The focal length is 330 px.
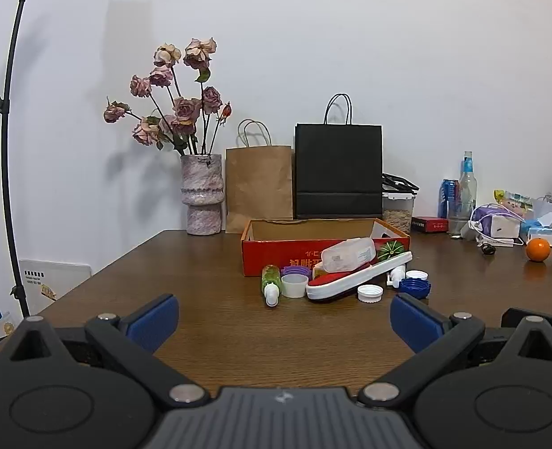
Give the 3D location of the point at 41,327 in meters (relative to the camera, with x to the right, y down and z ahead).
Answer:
(-0.068, 0.030, 0.075)

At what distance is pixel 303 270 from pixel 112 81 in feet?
3.139

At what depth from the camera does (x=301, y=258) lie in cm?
61.4

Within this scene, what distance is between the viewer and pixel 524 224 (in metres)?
0.763

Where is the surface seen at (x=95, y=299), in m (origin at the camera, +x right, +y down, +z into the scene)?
(-0.309, 0.130, 0.498)

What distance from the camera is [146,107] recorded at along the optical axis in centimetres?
100.8

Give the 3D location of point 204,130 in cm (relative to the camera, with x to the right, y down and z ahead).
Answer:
(-21.7, -28.1, 95.3)

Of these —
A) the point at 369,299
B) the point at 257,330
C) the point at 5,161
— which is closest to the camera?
the point at 257,330

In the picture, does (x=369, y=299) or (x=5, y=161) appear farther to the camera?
(x=5, y=161)

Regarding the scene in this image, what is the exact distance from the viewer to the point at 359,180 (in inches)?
36.44

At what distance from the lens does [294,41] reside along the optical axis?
0.957 metres

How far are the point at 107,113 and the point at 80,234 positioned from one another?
51.2 centimetres

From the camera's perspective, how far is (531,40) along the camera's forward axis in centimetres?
88.6

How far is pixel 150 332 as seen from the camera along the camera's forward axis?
114mm

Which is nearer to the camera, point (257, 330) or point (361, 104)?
point (257, 330)

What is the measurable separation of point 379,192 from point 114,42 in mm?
1060

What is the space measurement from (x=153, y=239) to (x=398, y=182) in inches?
30.03

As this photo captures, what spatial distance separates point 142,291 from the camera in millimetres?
542

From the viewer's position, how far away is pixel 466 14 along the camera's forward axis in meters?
0.894

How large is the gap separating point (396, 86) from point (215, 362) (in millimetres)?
983

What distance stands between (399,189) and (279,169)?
0.362 metres

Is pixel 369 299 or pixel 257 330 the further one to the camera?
pixel 369 299

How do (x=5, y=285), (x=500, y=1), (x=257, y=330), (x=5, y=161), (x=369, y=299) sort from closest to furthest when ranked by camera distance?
(x=257, y=330), (x=369, y=299), (x=5, y=161), (x=500, y=1), (x=5, y=285)
